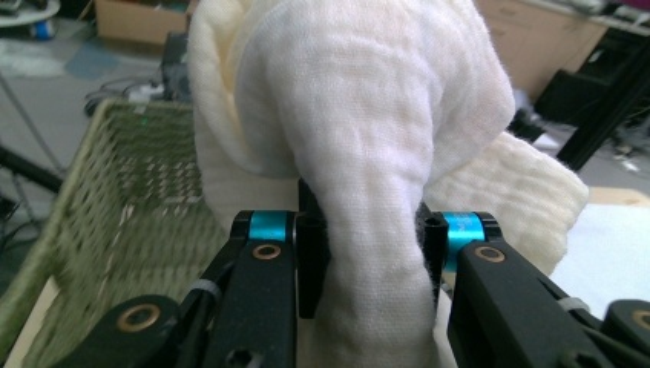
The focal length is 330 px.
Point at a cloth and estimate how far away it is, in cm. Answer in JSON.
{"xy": [353, 91], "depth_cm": 7.5}
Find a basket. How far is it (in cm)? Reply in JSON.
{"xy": [132, 239], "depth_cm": 30.6}
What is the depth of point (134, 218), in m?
0.33
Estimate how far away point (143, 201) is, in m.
0.34
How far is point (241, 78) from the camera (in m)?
0.09
